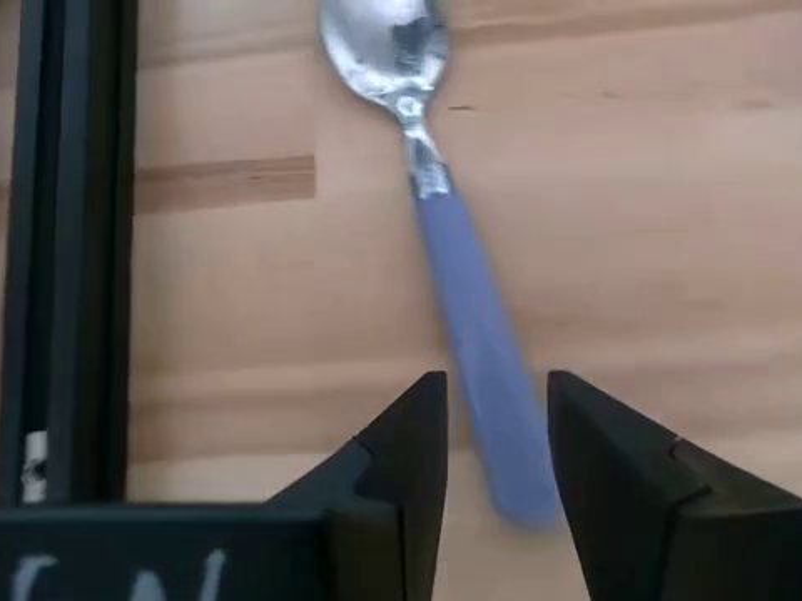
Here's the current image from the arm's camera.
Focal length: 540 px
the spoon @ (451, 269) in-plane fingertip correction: 0.4 in to the left and 0.6 in up
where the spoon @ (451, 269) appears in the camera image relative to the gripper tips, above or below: above
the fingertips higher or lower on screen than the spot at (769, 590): higher
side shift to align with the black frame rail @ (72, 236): 4.4 in to the left
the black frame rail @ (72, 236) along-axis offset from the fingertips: 1.7 in
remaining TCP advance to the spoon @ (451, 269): 1.6 in
